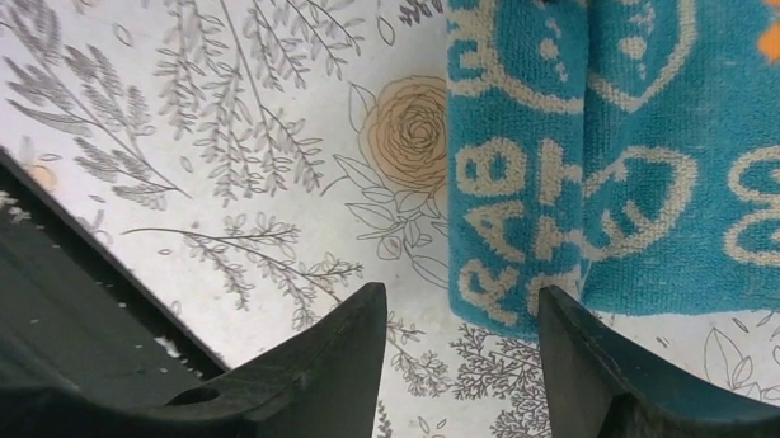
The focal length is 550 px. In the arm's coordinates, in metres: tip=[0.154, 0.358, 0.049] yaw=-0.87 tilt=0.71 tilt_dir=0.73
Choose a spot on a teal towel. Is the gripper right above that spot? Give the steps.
Teal towel: at (722, 116)
Spot straight below the gripper: (462, 278)
Error right in the image ≈ 0.080 m
Error up in the image ≈ 0.048 m
Image right, in the arm's axes = (cos(yaw), sin(yaw)) = (cos(-0.87), sin(-0.87)) = (0.645, -0.764)
Image up, in the arm's axes = (-sin(yaw), cos(yaw)) = (0.764, 0.645)
Move = error right × image right + error up × image up = 0.080 × (0.645, -0.764) + 0.048 × (0.764, 0.645) = (0.088, -0.030) m
Target = tip + move = (0.154, 0.358) + (0.088, -0.030) = (0.242, 0.328) m
Length of the move = √(0.088² + (-0.030)²) = 0.093 m
Lined up (within 0.02 m)? 0.093 ≥ 0.02, so no
